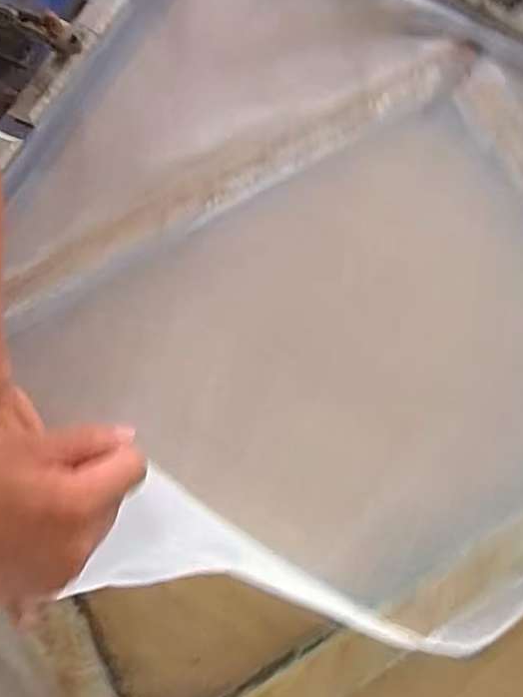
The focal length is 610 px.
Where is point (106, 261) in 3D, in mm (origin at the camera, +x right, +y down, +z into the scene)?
(-131, -81, 512)

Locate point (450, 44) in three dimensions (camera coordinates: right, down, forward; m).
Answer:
(0.172, -0.279, 0.503)

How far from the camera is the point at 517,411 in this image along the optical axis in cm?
51.1

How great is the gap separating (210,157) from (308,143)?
86 millimetres

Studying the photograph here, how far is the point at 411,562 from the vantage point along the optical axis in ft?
1.622

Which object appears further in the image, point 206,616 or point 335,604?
point 206,616

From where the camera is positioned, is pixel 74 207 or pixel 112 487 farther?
pixel 74 207

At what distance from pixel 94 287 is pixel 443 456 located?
32.1 cm

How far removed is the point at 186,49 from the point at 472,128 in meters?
0.264

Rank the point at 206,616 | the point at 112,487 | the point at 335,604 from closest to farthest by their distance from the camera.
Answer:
the point at 112,487, the point at 335,604, the point at 206,616

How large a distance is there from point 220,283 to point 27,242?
0.543 ft

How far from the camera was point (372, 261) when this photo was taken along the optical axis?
0.521 m

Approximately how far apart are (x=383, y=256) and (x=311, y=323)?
0.282ft

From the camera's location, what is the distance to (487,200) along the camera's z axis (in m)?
0.498

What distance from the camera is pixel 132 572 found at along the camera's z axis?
1.553ft

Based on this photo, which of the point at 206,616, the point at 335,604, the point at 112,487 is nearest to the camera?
the point at 112,487

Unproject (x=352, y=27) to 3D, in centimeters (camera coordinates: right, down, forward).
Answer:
(8.5, -29.9, 50.9)

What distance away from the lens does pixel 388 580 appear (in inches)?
19.31

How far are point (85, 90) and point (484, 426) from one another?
44.2cm

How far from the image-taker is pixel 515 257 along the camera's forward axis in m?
0.501

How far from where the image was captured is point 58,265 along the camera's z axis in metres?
0.507

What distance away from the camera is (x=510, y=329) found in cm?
51.1
